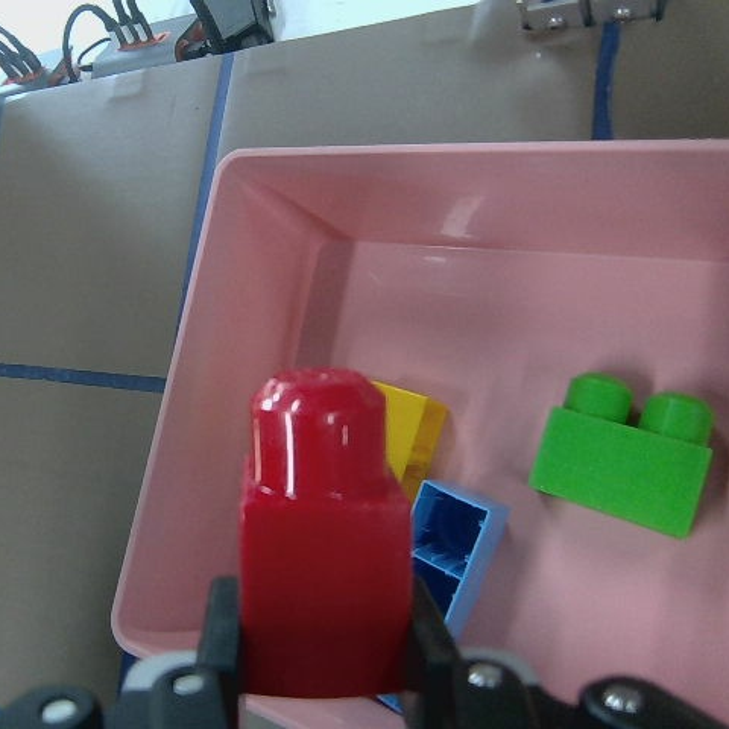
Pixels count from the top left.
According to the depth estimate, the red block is 14 cm from the camera.
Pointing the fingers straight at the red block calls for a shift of 0 cm right and 2 cm up.
